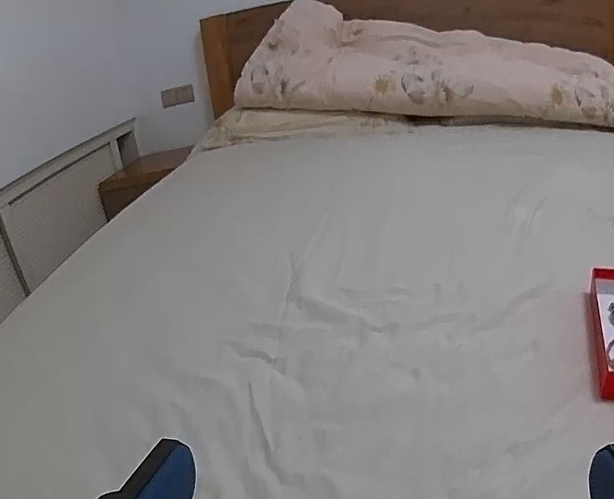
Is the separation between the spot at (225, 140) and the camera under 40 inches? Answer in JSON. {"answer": false}
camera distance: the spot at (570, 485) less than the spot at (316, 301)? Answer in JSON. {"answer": true}
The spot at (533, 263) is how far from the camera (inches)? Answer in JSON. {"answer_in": 23.8}
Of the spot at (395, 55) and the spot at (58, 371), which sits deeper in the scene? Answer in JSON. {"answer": "spot at (395, 55)"}
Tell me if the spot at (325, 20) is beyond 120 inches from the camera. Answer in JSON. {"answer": false}
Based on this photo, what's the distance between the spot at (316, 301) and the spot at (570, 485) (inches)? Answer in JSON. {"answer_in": 15.1}
